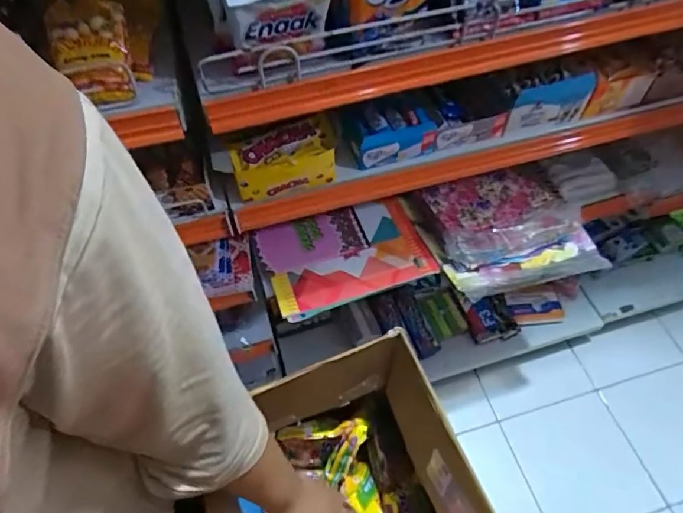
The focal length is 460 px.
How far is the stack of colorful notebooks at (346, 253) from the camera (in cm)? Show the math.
Edges: (270, 279), (415, 228)
Physical span ≈ 30.4 cm
Apparent span = √((415 - 270)² + (279 - 228)²) = 154 px
Distance from the camera = focal length · physical span / apparent span = 460 · 30.4 / 154 = 90.8 cm
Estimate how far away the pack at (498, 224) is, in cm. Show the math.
Edges: (440, 239), (577, 206)
Physical span ≈ 28.3 cm
Apparent span = √((577 - 440)² + (239 - 206)²) = 141 px
Distance from the camera = focal length · physical span / apparent span = 460 · 28.3 / 141 = 92.3 cm
